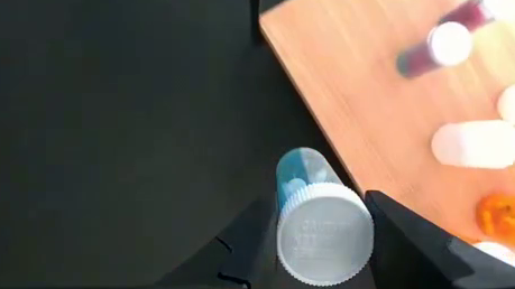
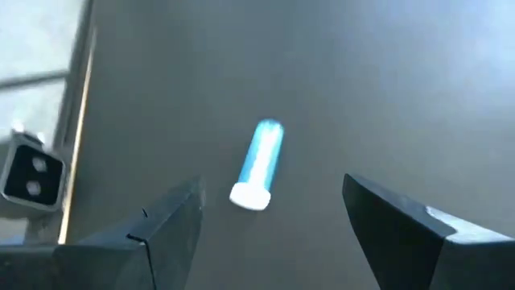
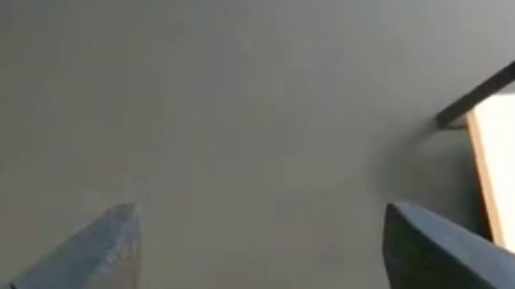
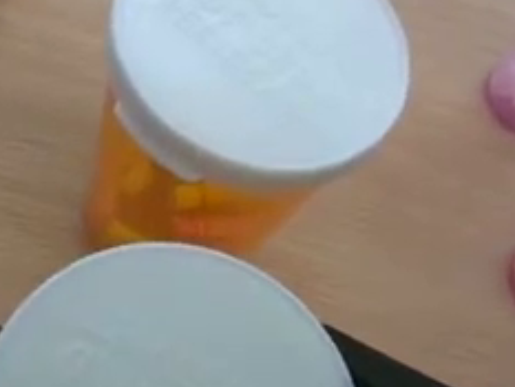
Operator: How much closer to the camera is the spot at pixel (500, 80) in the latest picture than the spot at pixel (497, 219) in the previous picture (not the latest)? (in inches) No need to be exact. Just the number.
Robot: 7
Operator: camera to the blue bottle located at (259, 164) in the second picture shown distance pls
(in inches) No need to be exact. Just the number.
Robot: 8
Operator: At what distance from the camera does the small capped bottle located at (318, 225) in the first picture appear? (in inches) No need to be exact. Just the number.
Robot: 4
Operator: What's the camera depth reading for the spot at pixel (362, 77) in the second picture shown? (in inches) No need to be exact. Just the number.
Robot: 10
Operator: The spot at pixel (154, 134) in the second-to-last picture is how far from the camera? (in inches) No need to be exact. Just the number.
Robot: 16
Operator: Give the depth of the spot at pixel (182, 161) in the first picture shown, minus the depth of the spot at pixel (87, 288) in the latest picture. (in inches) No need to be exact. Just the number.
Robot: 9
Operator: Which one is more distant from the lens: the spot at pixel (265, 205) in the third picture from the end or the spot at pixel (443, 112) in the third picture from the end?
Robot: spot at pixel (443, 112) in the third picture from the end
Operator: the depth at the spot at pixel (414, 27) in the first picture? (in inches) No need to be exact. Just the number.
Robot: 11
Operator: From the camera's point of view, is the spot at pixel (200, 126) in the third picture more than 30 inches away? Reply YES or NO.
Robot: NO
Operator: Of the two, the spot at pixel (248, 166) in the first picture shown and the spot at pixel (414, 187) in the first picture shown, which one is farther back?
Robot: spot at pixel (248, 166) in the first picture shown
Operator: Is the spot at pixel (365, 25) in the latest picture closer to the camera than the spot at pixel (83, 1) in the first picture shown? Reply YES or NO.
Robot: YES
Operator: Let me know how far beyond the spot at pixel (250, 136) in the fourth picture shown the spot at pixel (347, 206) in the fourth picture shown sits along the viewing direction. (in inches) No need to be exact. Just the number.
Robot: 3
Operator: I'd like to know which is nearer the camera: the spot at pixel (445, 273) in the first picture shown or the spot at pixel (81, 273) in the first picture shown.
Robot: spot at pixel (445, 273) in the first picture shown
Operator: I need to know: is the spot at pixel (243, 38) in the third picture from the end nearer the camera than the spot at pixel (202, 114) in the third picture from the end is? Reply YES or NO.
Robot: NO
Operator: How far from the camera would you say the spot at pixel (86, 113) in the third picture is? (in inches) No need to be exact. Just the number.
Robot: 16
